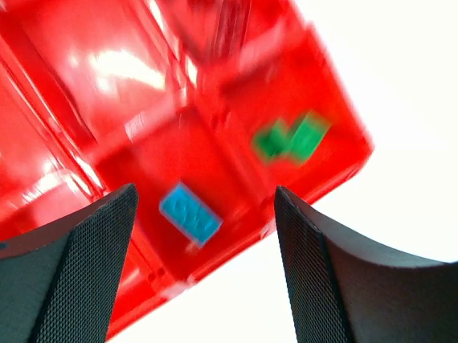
### Is the blue-teal lego within a radius of 11 inches around the gripper fingertips? Answer yes or no.
yes

### State the lateral offset of the tray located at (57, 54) with respect to the gripper tips.
6.4 inches to the left

### Advance the TCP 5 inches along its approach direction: would it remain short of the tray? Answer yes or no.
yes

